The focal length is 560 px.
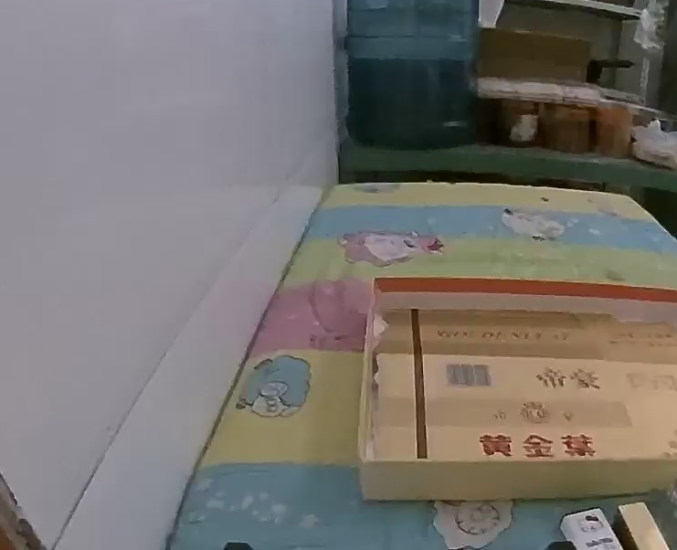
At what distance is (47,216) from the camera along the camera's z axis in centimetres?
20.4

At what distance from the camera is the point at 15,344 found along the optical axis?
0.594 ft

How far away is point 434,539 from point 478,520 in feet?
0.097

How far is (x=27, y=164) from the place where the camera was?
0.622 ft

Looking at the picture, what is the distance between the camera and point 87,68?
0.225m

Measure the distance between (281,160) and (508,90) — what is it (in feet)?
2.131

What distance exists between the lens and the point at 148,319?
29.3 cm

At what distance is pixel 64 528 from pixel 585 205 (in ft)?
2.622

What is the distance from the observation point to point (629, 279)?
1.836ft

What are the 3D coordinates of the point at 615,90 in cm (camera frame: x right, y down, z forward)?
(108.4, -81.4, 202.5)

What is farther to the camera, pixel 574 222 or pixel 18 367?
pixel 574 222

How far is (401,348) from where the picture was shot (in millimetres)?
437

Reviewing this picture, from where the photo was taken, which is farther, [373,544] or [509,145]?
[509,145]

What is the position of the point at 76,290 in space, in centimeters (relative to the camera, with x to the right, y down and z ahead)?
(-11.3, 0.1, 22.5)

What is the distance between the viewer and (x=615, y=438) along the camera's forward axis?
1.085 feet

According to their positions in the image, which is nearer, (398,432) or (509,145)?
(398,432)

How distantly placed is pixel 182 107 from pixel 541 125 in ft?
3.023

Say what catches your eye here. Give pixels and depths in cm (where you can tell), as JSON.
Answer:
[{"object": "white tiled wall", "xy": [89, 134], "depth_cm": 23.3}, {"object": "shallow cardboard tray", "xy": [391, 481], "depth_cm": 29.2}, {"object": "blue water jug", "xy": [409, 52]}]
